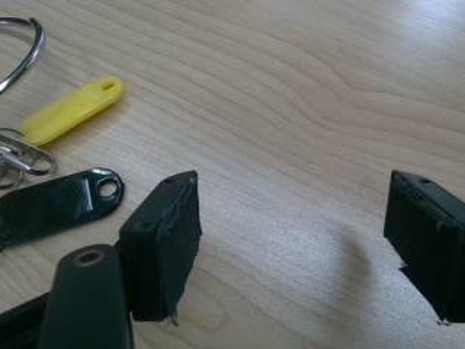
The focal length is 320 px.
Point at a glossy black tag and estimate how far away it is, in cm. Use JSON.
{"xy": [48, 208], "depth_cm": 11.5}
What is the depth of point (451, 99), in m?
0.156
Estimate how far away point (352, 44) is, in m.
0.171
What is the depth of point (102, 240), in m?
0.115
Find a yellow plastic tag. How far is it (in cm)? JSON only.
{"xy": [70, 109], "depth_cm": 13.4}
